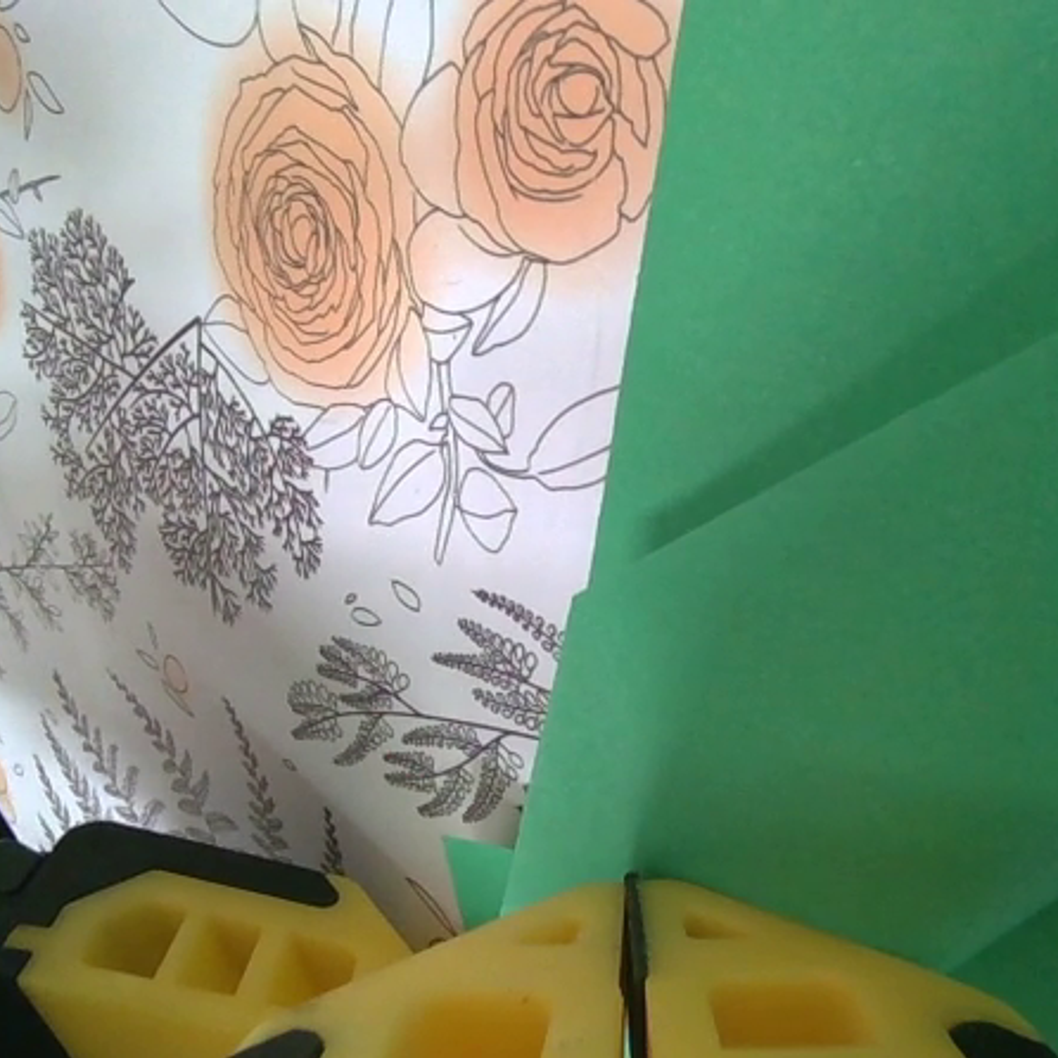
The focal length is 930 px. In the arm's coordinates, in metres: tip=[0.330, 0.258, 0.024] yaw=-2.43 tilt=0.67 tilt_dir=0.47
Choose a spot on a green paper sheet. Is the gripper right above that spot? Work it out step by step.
Green paper sheet: at (907, 693)
Spot straight below the gripper: (699, 864)
Error right in the picture ≈ 0.025 m
Error up in the picture ≈ 0.031 m
Picture right, in the arm's axes = (cos(yaw), sin(yaw)) = (cos(-2.43), sin(-2.43)) = (-0.757, -0.653)
Picture up, in the arm's axes = (-sin(yaw), cos(yaw)) = (0.653, -0.757)
Move = error right × picture right + error up × picture up = 0.025 × (-0.757, -0.653) + 0.031 × (0.653, -0.757) = (0.001, -0.040) m
Target = tip + move = (0.330, 0.258) + (0.001, -0.040) = (0.331, 0.218) m
Distance to move = √(0.001² + (-0.040)²) = 0.040 m
Lined up (within 0.02 m)? 0.040 ≥ 0.02, so no
